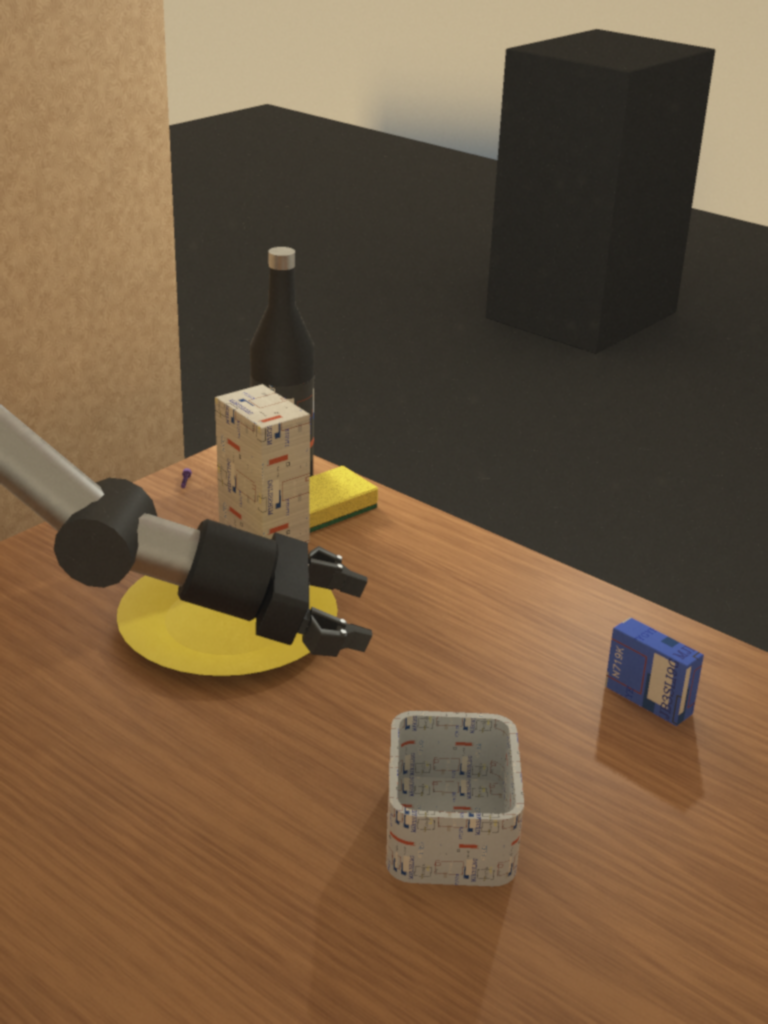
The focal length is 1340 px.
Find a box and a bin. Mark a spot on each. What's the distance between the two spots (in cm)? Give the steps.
Box: at (653, 670), depth ≈ 127.6 cm
Bin: at (454, 781), depth ≈ 119.7 cm
Gap in the image plane ≈ 21.3 cm
Depth gap = 127.6 − 119.7 = 7.9 cm
Total distance = √(gap in the image plane² + depth gap²) = √(21.3² + 7.9²) = 22.7 cm
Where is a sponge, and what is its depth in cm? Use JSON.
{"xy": [339, 497], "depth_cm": 158.8}
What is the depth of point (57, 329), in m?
1.687
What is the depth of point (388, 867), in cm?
110.2
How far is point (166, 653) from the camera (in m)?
1.335
